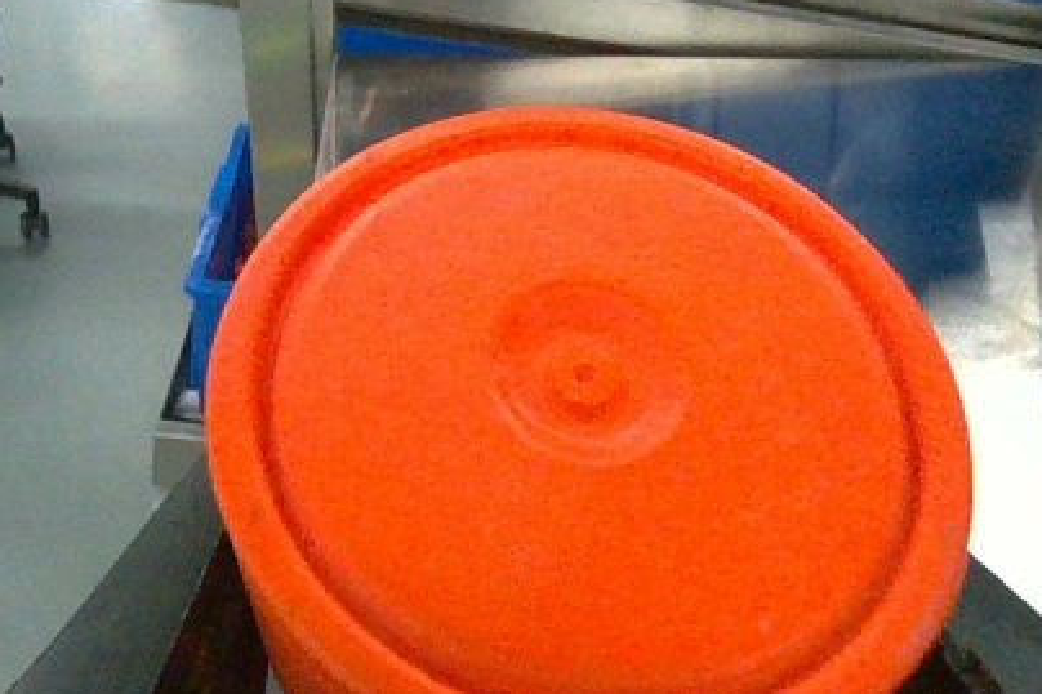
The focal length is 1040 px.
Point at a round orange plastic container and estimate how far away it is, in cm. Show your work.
Pixel: (589, 445)
Edges: (212, 460), (968, 460)
Span in pixels = 968 - 212 = 756 px
True span ≈ 4.8 cm
Distance = focal length · true span / span in pixels = 1040 · 4.8 / 756 = 6.6 cm
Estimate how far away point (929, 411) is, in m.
0.07
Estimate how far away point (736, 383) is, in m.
0.07
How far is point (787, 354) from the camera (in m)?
0.07
